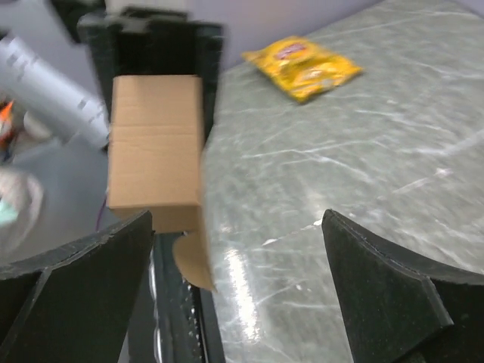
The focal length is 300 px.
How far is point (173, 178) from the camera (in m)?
0.199
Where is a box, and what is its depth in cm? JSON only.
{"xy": [156, 125], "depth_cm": 21.0}
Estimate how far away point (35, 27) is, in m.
0.626
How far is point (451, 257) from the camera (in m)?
0.405
